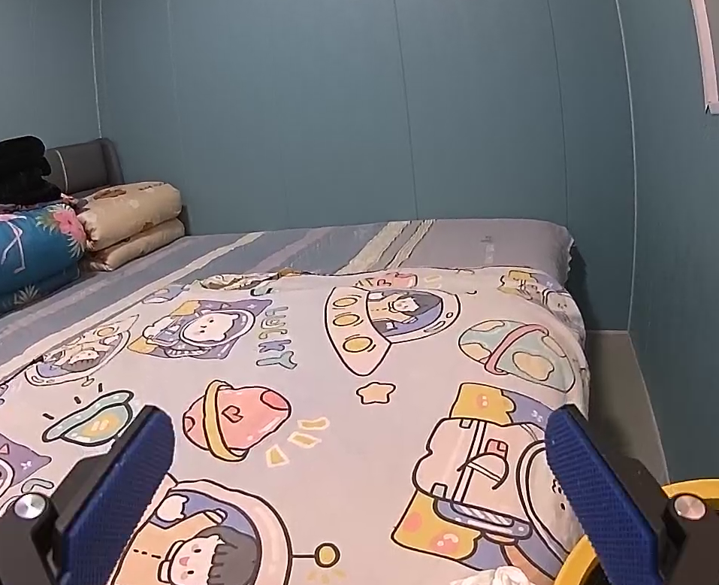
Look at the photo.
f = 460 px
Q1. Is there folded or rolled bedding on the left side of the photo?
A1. Yes, folded or rolled bedding is visible on the left side.

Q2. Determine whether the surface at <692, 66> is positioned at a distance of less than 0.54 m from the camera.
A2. no

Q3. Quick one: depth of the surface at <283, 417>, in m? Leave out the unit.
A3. 0.562

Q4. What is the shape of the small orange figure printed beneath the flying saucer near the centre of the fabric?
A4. A five-pointed star.

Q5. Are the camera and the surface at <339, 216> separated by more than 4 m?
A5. no

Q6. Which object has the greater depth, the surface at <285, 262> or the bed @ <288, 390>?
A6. surface at <285, 262>

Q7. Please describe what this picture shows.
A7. The picture shows a bed covered with a striped sheet and a pale cloth bearing cartoon space designs, set against blue-green walls, with two blue-padded gripper fingers in the foreground.

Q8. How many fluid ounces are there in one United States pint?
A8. There are 16 United States fluid ounces in one United States pint.

